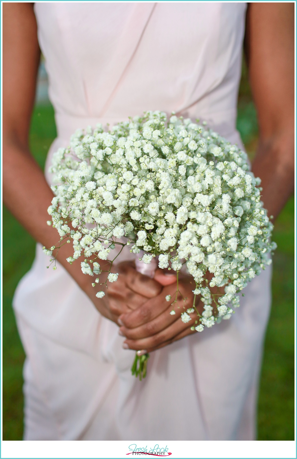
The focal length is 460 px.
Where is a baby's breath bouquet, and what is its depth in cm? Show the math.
Pixel: (163, 208)
Edges: (58, 149), (269, 263)
Size in pixels = √((269 - 58)² + (263 - 149)²) = 240 px
Actual size ≈ 26.1 cm
Distance from the camera = focal length · actual size / size in pixels = 460 · 26.1 / 240 = 50.0 cm
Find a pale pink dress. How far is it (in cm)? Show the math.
Pixel: (61, 313)
Edges: (136, 439), (139, 5)
Size in pixels = √((139 - 136)² + (439 - 5)²) = 434 px
Actual size ≈ 67.3 cm
Distance from the camera = focal length · actual size / size in pixels = 460 · 67.3 / 434 = 71.3 cm
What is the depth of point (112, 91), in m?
0.665
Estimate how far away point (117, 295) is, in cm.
59.3
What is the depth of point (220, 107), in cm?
70.0
